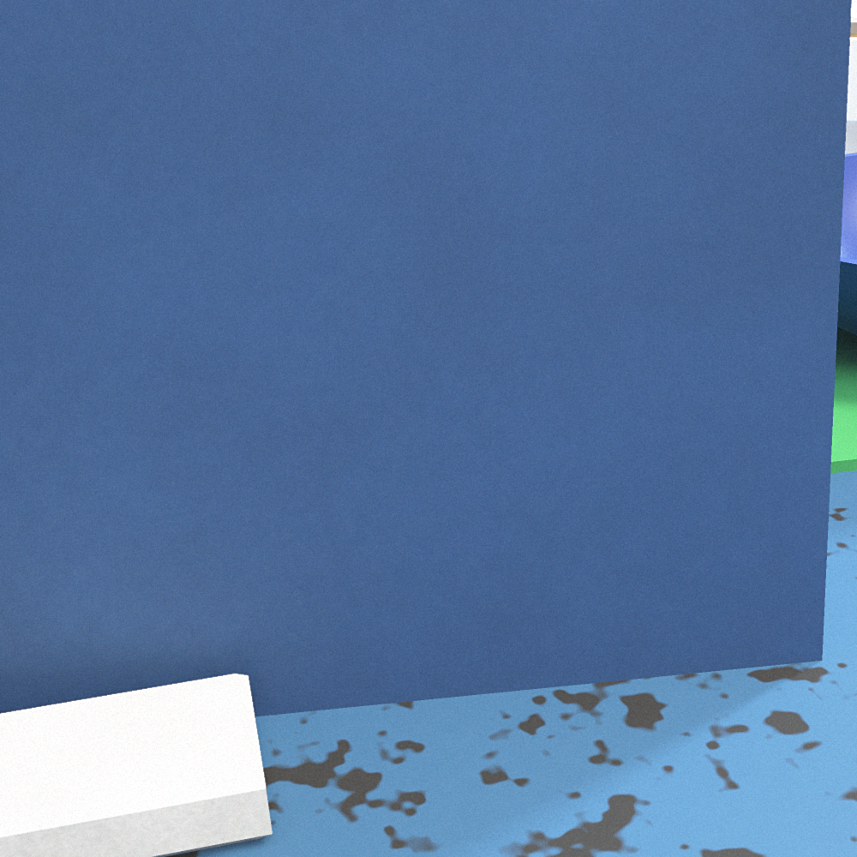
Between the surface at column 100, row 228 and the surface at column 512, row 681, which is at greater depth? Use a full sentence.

For the surface at column 100, row 228 versus the surface at column 512, row 681, the deeper object is the surface at column 512, row 681.

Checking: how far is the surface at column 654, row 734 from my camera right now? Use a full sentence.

The surface at column 654, row 734 sits 220mm from the camera.

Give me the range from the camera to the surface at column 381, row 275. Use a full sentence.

The surface at column 381, row 275 sits 205mm from the camera.

